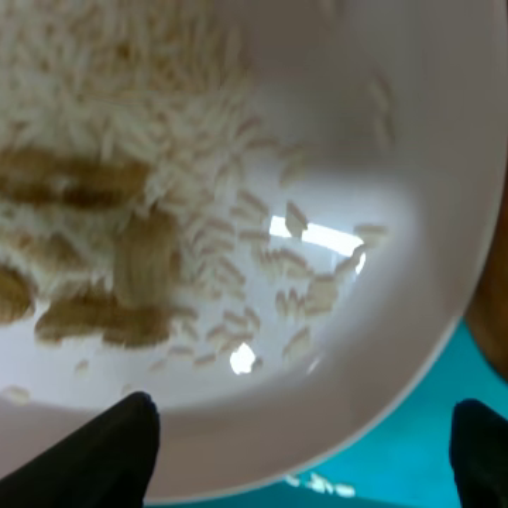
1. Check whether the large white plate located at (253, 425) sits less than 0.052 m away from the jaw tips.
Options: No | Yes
Yes
